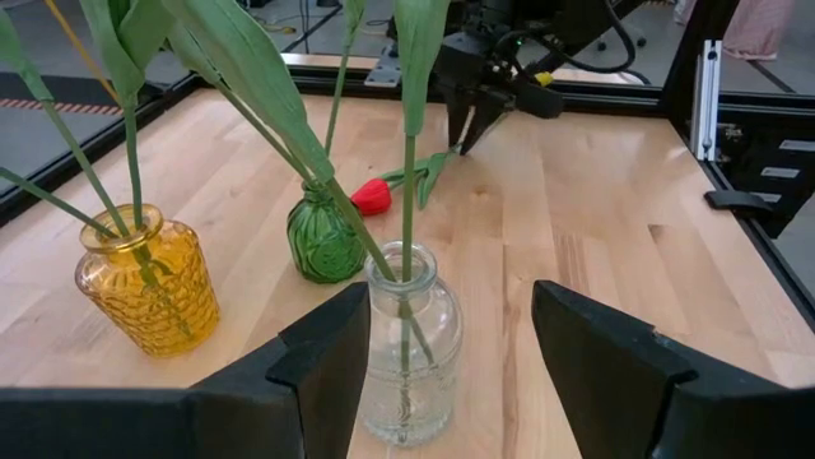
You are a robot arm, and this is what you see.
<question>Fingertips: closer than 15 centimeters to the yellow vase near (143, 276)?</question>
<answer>No.</answer>
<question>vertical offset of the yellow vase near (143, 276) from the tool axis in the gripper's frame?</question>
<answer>Down by 5.8 centimeters.</answer>
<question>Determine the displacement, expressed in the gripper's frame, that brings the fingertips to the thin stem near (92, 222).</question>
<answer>Left by 20.1 centimeters; down by 2.2 centimeters; forward by 13.5 centimeters.</answer>
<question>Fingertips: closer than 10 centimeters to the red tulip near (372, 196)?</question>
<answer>No.</answer>
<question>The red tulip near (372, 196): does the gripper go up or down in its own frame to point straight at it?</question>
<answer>Down.</answer>
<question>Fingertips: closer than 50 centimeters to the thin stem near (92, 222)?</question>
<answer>Yes.</answer>
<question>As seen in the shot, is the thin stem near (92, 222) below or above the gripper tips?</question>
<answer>Above.</answer>
